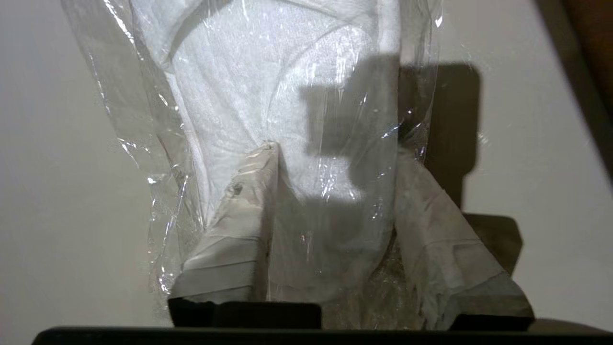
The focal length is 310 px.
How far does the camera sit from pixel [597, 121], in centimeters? Approximately 25.4 cm
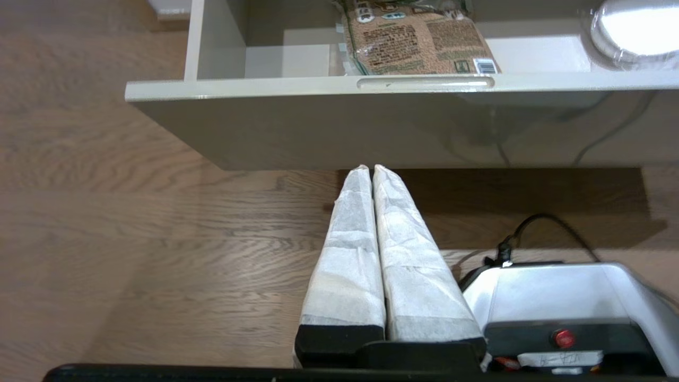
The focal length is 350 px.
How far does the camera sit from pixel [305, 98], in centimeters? Approximately 33.0 cm
